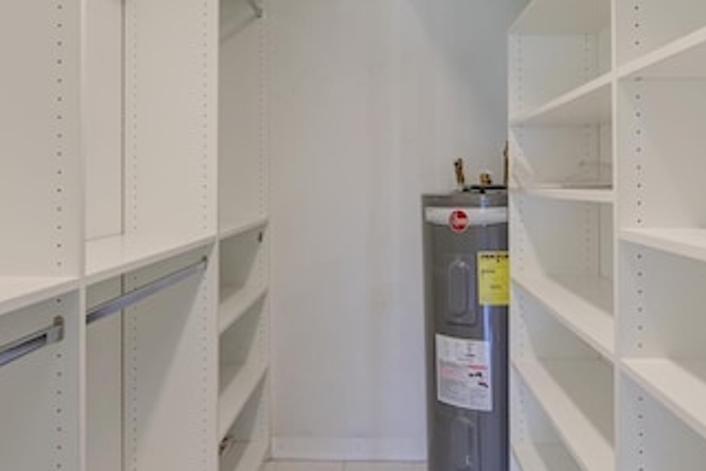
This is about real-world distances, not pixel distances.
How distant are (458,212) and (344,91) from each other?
875mm

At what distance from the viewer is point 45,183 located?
3.43 ft

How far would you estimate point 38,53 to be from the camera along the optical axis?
1031 mm

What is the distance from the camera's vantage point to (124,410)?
197cm

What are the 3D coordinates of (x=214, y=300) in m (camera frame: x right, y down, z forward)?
(-0.45, 0.20, 2.01)

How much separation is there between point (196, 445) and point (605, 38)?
1.98 m

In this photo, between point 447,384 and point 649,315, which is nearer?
point 649,315

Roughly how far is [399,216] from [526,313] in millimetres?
813

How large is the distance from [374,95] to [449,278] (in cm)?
97

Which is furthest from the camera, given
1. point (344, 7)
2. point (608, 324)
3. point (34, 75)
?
point (344, 7)

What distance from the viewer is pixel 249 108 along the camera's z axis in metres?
2.84

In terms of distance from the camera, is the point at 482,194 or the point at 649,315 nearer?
the point at 649,315

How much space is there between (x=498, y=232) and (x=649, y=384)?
121 centimetres

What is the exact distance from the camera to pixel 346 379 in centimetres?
299

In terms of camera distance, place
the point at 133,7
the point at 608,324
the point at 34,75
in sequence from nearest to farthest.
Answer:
the point at 34,75 < the point at 608,324 < the point at 133,7

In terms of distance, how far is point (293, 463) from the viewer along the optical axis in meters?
2.97

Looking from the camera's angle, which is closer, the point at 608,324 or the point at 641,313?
the point at 641,313

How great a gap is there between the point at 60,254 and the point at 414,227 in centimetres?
204

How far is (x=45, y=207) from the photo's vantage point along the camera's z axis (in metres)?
1.05

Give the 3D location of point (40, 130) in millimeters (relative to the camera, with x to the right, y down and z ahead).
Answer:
(-540, -181, 1037)

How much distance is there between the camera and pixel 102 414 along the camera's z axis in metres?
1.82

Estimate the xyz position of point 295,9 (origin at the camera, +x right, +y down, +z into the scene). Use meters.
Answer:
(-0.27, -1.05, 2.86)

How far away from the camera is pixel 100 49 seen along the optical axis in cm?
178
